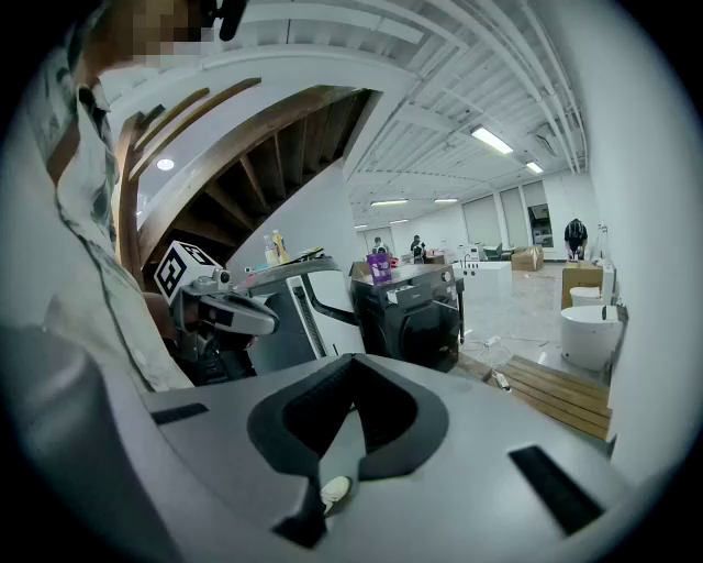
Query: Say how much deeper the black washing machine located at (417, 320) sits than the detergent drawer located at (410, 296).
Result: ~0.16 m
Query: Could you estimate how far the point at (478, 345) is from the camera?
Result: ~1.75 m
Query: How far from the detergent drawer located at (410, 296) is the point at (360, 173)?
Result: ~3.23 m
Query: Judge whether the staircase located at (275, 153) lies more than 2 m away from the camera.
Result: No
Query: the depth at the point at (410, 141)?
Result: ~2.15 m
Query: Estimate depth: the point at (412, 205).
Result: ~5.27 m
